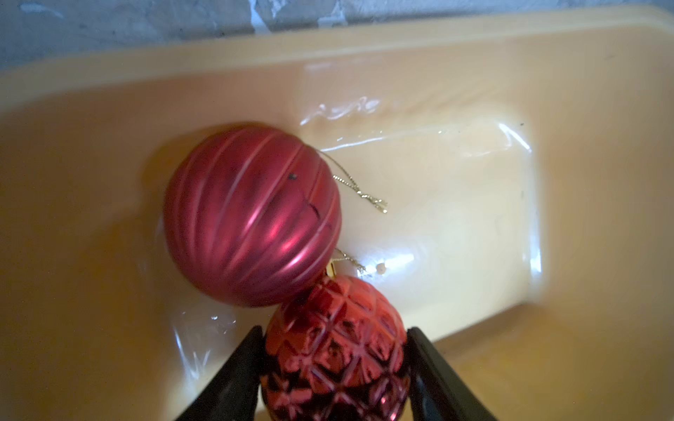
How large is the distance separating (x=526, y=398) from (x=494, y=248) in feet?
0.238

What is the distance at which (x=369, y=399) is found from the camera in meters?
0.070

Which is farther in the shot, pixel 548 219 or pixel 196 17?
pixel 548 219

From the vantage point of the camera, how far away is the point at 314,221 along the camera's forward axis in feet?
0.234

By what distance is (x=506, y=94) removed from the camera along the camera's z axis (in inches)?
4.64

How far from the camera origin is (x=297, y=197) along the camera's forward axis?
6.9 centimetres

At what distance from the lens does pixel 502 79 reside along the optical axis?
0.333 ft

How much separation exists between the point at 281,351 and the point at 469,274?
12.3cm

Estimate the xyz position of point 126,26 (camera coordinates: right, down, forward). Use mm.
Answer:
(-87, -71, 98)

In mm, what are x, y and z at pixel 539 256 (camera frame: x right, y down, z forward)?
(134, 30, 155)

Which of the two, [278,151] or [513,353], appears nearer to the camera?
[278,151]

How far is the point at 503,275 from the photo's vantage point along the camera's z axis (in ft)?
0.500

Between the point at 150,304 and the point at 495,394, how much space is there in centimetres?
17.2

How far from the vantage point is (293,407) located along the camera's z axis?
0.070m

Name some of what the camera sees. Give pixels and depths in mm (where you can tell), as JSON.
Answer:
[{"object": "glossy faceted red bauble", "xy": [339, 364], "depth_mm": 72}, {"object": "shallow yellow plastic tray", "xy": [328, 47]}, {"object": "matte ribbed red bauble", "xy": [251, 215], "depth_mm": 65}]

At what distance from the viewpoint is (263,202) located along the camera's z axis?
0.216 ft

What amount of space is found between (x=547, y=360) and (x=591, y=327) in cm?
3.0

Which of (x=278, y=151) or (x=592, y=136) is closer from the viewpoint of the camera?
(x=278, y=151)
